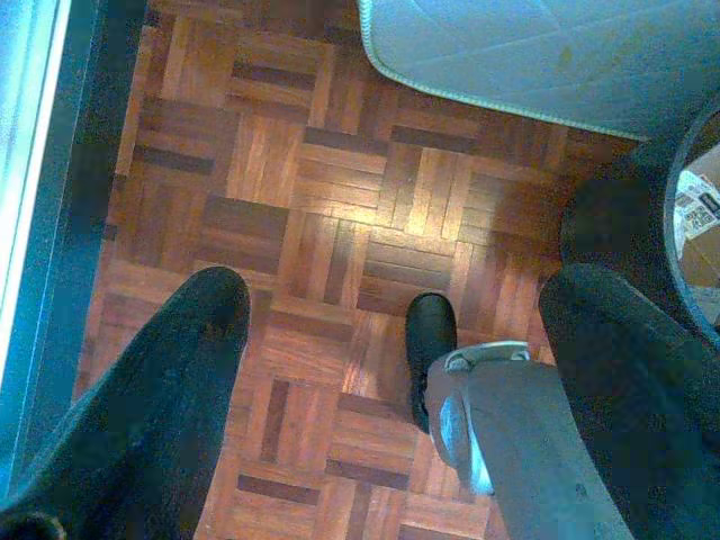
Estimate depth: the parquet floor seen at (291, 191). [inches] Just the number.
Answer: 25.3
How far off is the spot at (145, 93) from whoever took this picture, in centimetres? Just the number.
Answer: 64.2
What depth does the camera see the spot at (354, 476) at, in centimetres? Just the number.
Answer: 64.8
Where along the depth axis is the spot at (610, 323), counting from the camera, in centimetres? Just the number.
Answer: 7.8
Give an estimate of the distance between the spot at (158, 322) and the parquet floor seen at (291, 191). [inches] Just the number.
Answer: 23.0
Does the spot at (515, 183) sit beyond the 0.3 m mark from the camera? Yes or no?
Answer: yes
